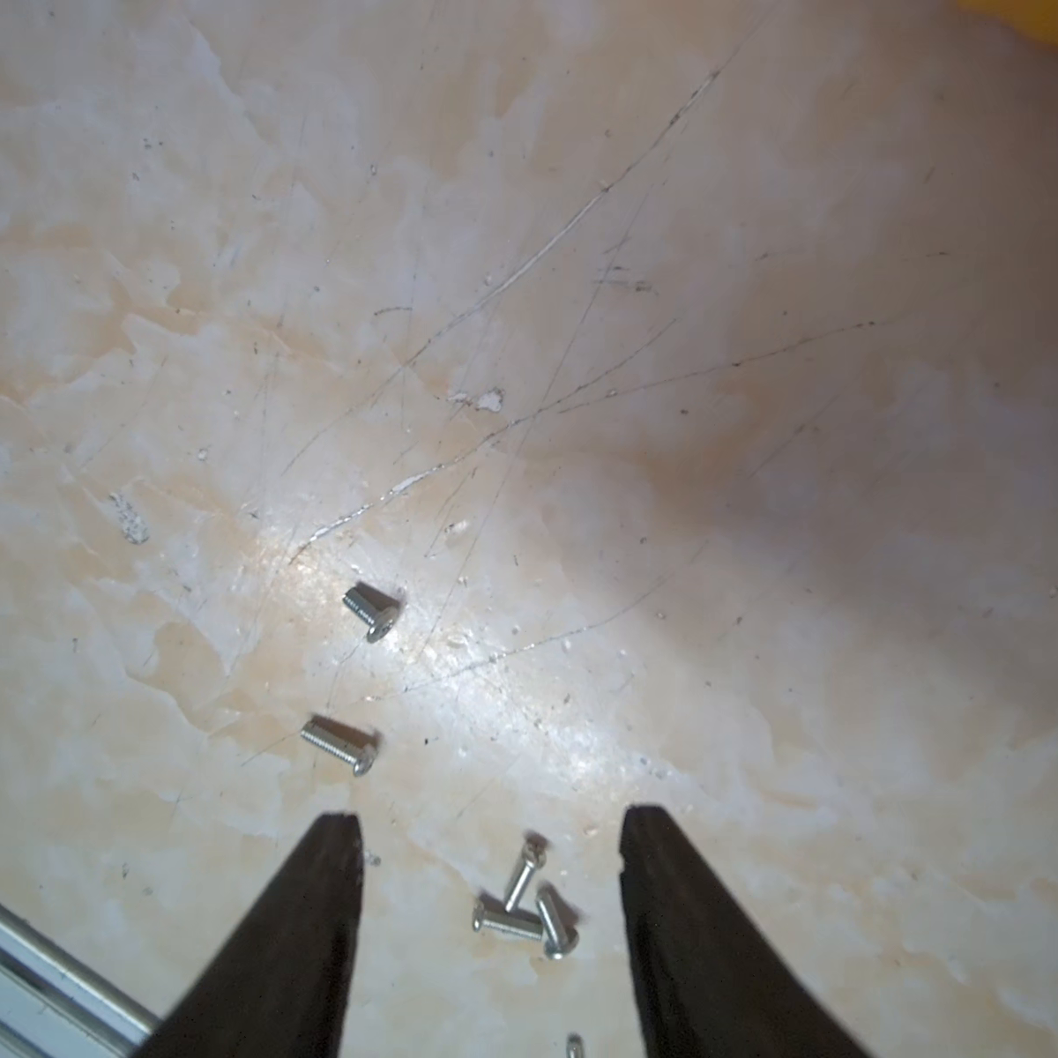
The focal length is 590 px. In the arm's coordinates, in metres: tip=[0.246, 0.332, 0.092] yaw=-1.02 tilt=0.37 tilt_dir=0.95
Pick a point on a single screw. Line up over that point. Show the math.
Single screw: at (339, 744)
Spot straight below the gripper: (526, 671)
Offset right in the picture ≈ -0.057 m
Offset up in the picture ≈ -0.024 m
Picture right, in the arm's axes = (cos(yaw), sin(yaw)) = (cos(-1.02), sin(-1.02)) = (0.523, -0.852)
Picture up, in the arm's axes = (-sin(yaw), cos(yaw)) = (0.852, 0.523)
Move = offset right × picture right + offset up × picture up = -0.057 × (0.523, -0.852) + (-0.024) × (0.852, 0.523) = (-0.050, 0.036) m
Target = tip + move = (0.246, 0.332) + (-0.050, 0.036) = (0.196, 0.368) m
Length of the move = √((-0.050)² + 0.036²) = 0.062 m
Lined up to begin with (within 0.02 m)? 0.062 ≥ 0.02, so no
